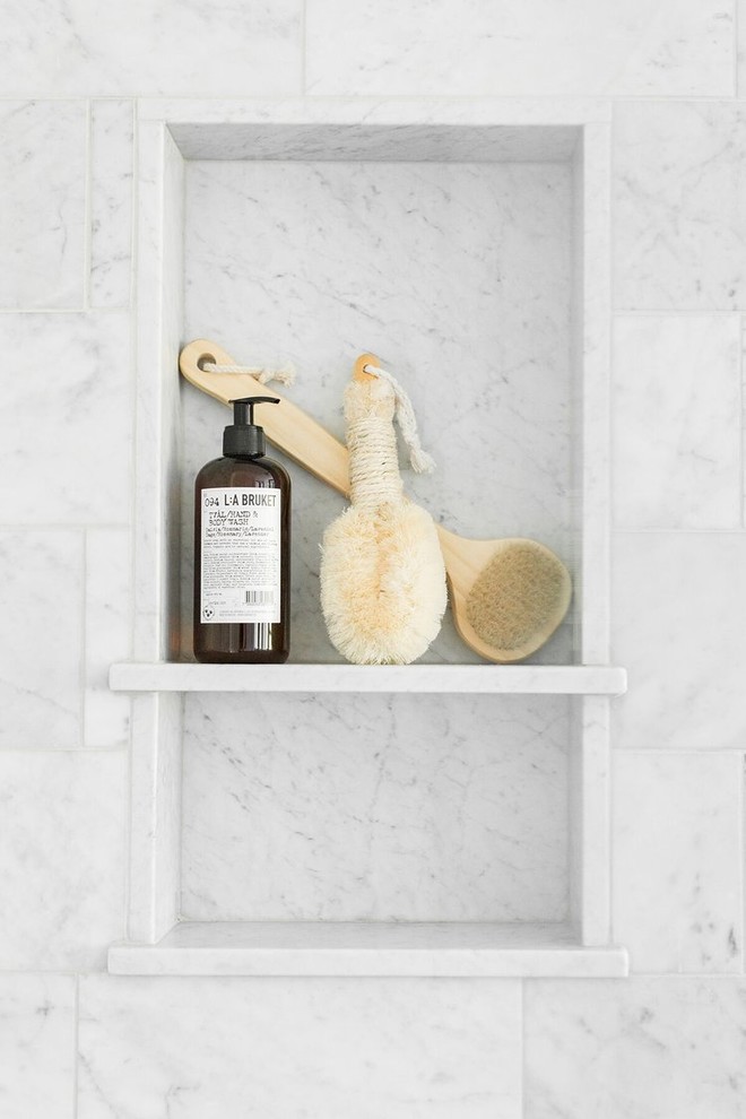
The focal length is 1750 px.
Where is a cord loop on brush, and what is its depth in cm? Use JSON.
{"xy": [406, 422], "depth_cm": 131.4}
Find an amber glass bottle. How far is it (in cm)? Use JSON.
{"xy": [242, 548], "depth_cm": 123.6}
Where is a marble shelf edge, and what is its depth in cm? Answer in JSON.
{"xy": [371, 953], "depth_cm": 124.1}
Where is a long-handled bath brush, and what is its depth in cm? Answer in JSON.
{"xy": [475, 569], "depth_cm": 131.4}
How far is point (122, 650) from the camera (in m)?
1.262
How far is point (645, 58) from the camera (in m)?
1.269
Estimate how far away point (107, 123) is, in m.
1.274
